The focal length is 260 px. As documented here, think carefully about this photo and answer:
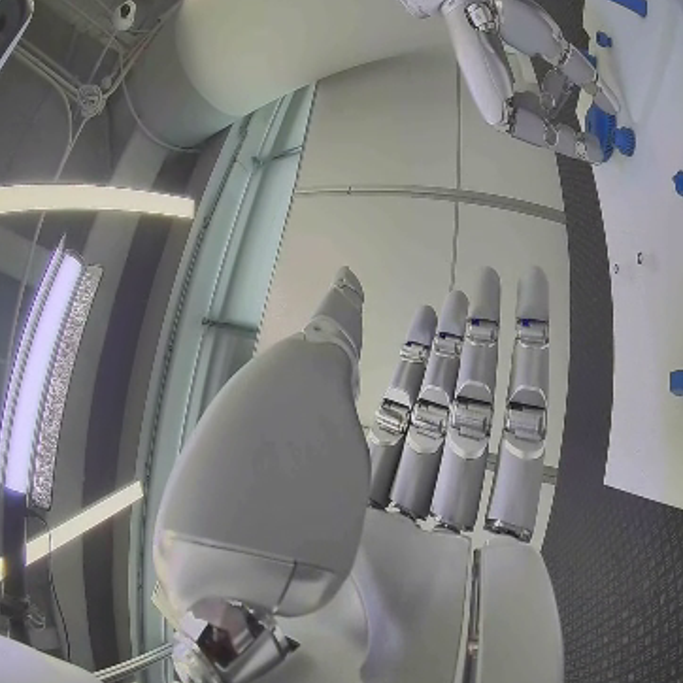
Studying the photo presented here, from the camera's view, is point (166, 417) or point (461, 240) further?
point (166, 417)

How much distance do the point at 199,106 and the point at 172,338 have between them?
153.2 cm

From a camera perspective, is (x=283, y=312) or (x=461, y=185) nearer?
(x=461, y=185)

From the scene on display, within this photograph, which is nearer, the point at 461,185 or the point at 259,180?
the point at 461,185

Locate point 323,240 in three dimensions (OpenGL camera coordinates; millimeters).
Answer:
(-103, 466, -1438)

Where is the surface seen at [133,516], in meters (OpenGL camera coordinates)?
(-1.808, -1.185, -1.573)

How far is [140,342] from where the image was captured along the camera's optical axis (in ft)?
5.836

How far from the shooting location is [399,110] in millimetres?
1364

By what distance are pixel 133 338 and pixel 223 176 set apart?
1.361 m

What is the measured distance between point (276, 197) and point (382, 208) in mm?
996

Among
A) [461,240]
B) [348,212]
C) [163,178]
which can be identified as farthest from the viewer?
[163,178]

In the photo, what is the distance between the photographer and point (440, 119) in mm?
1235

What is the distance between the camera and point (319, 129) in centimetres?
162.6

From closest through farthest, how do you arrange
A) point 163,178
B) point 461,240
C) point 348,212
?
point 461,240 → point 348,212 → point 163,178

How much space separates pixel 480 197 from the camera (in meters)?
1.079

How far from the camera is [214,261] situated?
6.403ft

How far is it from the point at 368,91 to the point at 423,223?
1.024m

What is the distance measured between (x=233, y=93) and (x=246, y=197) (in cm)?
72.5

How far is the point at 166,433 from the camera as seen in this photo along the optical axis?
5.733 ft

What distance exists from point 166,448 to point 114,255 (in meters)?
1.397

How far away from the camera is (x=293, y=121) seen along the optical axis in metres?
1.996

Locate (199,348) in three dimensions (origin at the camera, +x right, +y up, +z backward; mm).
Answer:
(-1176, -34, -1931)

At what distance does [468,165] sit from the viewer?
44.36 inches
